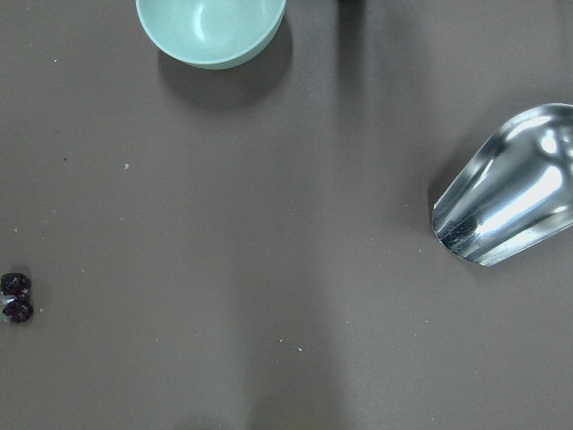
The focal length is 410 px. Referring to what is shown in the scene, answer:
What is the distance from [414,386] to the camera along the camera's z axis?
0.37 metres

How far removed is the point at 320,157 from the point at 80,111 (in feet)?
0.82

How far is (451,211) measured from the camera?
1.162ft

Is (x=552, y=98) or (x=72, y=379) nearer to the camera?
(x=552, y=98)

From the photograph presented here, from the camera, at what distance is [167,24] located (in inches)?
14.95

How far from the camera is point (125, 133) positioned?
41.5 cm

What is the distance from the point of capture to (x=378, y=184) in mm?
380

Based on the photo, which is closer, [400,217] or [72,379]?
[400,217]

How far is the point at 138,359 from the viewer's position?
0.41 metres

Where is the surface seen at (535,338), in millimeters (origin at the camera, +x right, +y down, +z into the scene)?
(215, 108, 357)

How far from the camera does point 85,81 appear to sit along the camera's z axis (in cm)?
42.3

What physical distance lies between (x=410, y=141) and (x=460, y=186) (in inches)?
2.41

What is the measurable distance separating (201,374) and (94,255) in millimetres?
159

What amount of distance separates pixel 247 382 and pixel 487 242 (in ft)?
0.82

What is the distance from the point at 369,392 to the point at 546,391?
151mm

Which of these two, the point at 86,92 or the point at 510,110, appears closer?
the point at 510,110

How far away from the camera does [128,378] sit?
0.41 m

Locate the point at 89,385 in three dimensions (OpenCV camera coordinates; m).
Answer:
(-0.198, 0.172, 0.412)

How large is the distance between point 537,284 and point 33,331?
48.5 centimetres

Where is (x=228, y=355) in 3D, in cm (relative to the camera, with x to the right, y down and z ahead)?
(-5.6, 13.5, 39.4)

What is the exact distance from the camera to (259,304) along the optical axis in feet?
1.28
